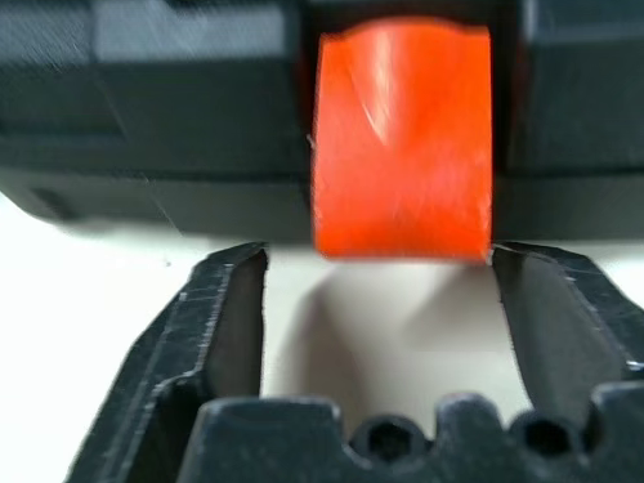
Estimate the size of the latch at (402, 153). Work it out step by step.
Actual span: about 3.8 cm
Edges: (402, 18), (402, 258)
Span in pixels = 258 - 18 = 240 px
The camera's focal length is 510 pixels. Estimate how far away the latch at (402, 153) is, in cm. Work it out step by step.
Depth = focal length * actual span / span in pixels = 510 * 3.8 / 240 = 8.1 cm
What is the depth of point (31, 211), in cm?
13.1
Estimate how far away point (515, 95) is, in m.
0.082
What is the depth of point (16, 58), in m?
0.092
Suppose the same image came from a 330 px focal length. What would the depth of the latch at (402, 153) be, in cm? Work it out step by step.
Depth = focal length * actual span / span in pixels = 330 * 3.8 / 240 = 5.2 cm
